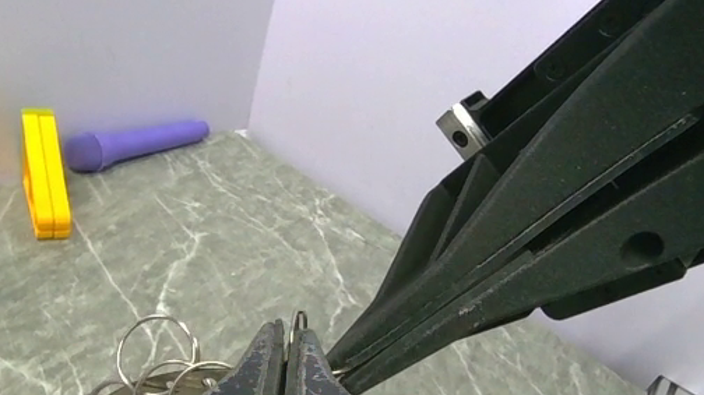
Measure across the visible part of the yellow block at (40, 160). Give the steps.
True span ≈ 14.4 cm
Opposite edges: (32, 108), (54, 238)
Span in the image = √((54 − 32)² + (238 − 108)²) = 132 px
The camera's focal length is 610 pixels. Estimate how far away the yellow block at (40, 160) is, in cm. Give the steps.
Distance from the camera = focal length × true span / span in the image = 610 × 14.4 / 132 = 66.5 cm
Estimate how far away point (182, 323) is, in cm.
59.7
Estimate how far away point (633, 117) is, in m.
0.128
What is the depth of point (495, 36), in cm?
72.1
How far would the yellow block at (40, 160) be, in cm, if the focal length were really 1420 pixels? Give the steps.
Distance from the camera = focal length × true span / span in the image = 1420 × 14.4 / 132 = 154.9 cm
